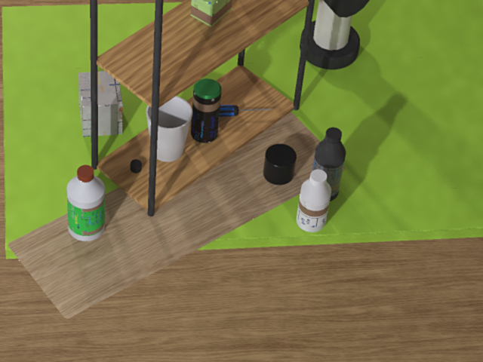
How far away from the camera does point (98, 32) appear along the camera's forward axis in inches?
122.76

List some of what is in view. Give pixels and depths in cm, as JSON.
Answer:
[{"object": "cylinder", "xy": [279, 164], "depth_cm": 284.8}, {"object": "can", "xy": [205, 110], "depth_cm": 285.3}]

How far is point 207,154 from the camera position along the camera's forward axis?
291.2cm

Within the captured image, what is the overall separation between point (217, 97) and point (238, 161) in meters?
0.148

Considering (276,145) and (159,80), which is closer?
(159,80)

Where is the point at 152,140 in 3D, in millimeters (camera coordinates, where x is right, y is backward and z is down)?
(-156, -2652, -71)

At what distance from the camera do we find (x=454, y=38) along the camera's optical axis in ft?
10.436

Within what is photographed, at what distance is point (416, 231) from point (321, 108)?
1.134 ft

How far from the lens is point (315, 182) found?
8.955ft

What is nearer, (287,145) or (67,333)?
(287,145)

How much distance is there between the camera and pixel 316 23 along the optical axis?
10.052ft

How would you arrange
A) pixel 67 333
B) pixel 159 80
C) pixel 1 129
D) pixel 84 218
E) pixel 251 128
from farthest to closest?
pixel 1 129 > pixel 67 333 > pixel 251 128 > pixel 84 218 > pixel 159 80

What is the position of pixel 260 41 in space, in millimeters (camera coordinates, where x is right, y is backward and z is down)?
(40, -3133, -289)

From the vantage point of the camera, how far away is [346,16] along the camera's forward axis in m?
2.990

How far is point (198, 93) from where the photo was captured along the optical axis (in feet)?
9.292

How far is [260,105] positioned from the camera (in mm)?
3005

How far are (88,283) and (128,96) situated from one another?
0.466m

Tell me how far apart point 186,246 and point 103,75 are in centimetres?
39.1
